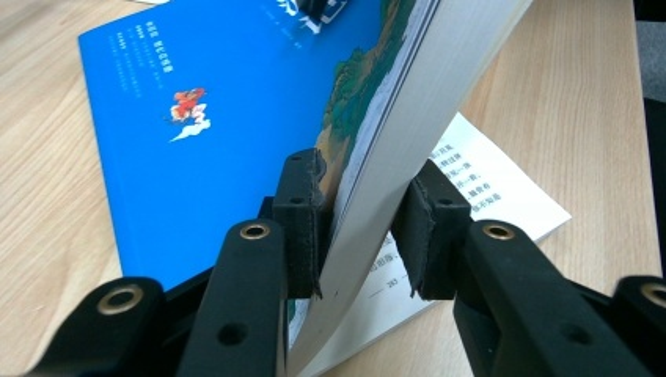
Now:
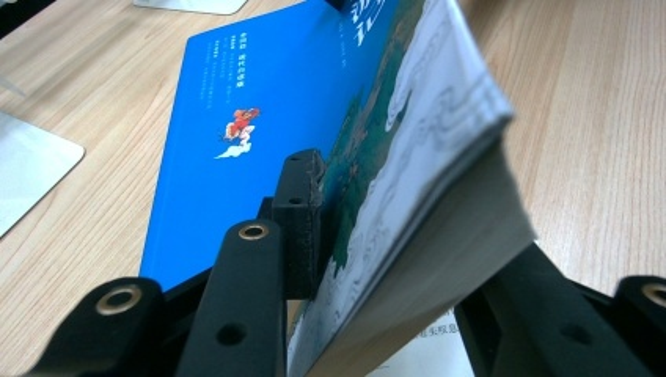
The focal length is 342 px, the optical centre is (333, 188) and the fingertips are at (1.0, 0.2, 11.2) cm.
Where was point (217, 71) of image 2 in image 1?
[133, 61]
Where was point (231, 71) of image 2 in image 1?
[151, 58]
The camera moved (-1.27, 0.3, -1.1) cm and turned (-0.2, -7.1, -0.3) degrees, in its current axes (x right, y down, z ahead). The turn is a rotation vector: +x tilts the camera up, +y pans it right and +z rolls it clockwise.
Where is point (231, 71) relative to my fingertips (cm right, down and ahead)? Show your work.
Same point in image 1: (151, 58)
Lens distortion: small
Without the rotation = (151, 58) rotated by (0.2, 7.1, 0.3) degrees = (203, 63)
Shift in x = 203 - 231 = -28 px
Pixels from centre = 203 - 333 = -130 px
Depth = (focal length · move right - pixels from centre · move ahead) / shift = (342 · (-1.27) - (-130) · (-1.1)) / (-28) = (-434.34 - 143) / (-28) = -577.34 / (-28) = 20.6 cm
Right of the camera = (x - centre x) · depth / focal length = (231 - 333) · 20.6 / 342 = -6.1 cm
Down from the camera = (y - centre y) · depth / focal length = (71 - 188) · 20.6 / 342 = -7.0 cm
Offset = (right, down, depth) - fingertips = (-6.1, -7.0, 20.6) - (1.0, 0.2, 11.2) = (-7.1, -7.2, 9.4) cm
Between the fingers? no
